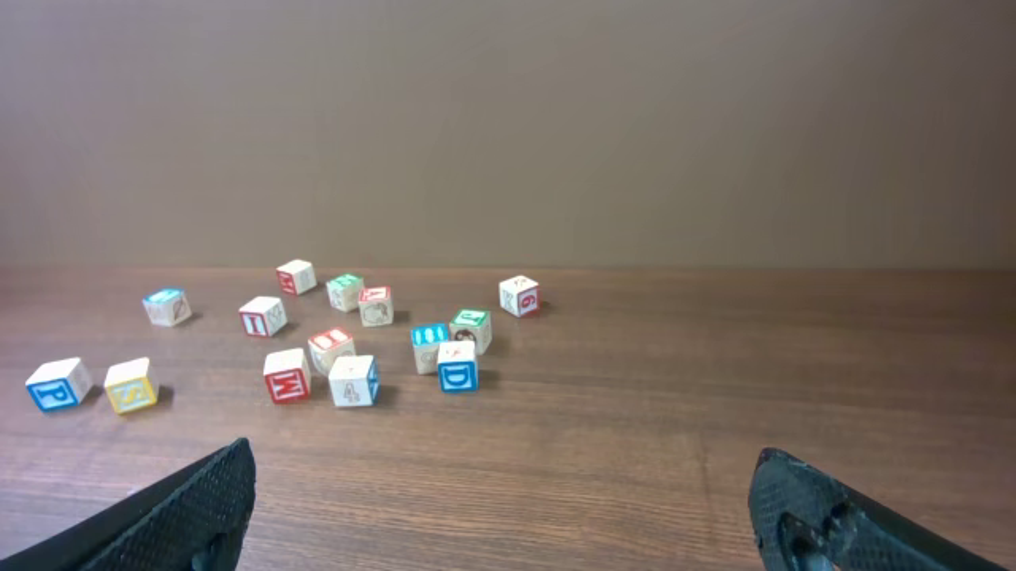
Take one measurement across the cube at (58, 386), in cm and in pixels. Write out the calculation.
Physical size ≈ 3.8 cm
Edges: (54, 363), (63, 406)
Size in pixels = √((63 − 54)² + (406 − 363)²) = 44 px
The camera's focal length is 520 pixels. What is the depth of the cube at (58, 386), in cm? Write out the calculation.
Depth = focal length × physical size ÷ size in pixels = 520 × 3.8 ÷ 44 = 44.9 cm
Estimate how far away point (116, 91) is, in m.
0.618
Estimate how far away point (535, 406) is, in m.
0.401
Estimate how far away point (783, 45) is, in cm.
49.6
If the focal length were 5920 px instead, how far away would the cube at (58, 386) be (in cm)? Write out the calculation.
Depth = focal length × physical size ÷ size in pixels = 5920 × 3.8 ÷ 44 = 511.3 cm
